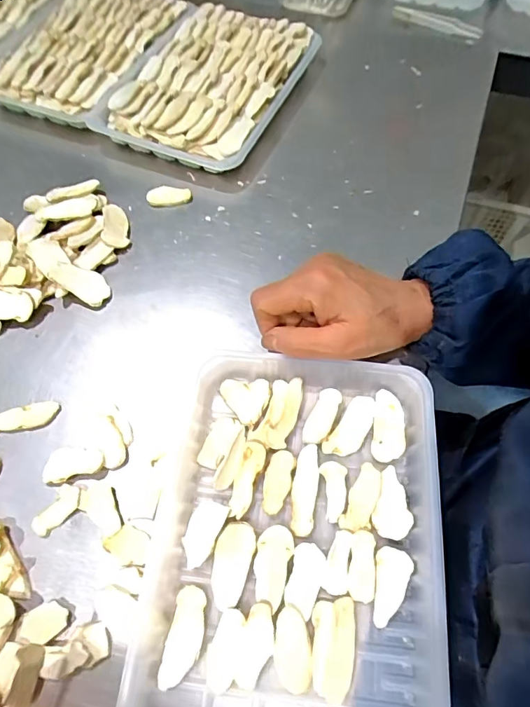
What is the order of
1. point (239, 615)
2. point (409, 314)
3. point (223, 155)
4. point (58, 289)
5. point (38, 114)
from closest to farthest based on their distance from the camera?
point (239, 615)
point (409, 314)
point (58, 289)
point (223, 155)
point (38, 114)

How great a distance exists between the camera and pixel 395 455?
284mm

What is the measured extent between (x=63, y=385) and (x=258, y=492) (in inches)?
6.46

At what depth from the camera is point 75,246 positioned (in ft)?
1.201

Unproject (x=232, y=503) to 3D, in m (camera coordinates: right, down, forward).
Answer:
(-0.020, 0.093, 0.273)

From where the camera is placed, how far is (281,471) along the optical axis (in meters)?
0.281

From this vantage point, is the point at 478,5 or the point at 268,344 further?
the point at 478,5

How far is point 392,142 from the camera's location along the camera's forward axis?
568 mm

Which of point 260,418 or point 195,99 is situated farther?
point 195,99

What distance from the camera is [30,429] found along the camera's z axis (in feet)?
1.019

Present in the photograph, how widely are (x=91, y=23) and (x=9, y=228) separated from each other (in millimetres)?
281

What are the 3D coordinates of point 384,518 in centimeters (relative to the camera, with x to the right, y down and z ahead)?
(7.4, 10.2, 26.7)

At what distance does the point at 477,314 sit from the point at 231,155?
263 mm

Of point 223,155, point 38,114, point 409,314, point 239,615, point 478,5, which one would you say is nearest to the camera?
point 239,615

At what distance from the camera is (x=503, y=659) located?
180 mm

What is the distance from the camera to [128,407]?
0.315 m

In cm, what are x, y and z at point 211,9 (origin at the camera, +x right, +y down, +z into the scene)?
(-5.9, -38.0, 49.1)

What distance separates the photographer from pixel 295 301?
0.287m

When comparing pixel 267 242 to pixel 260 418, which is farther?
pixel 267 242

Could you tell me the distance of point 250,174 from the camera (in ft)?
1.345

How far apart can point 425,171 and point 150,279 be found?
0.452m

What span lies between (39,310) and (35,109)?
23.1 cm

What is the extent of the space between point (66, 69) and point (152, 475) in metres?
0.417
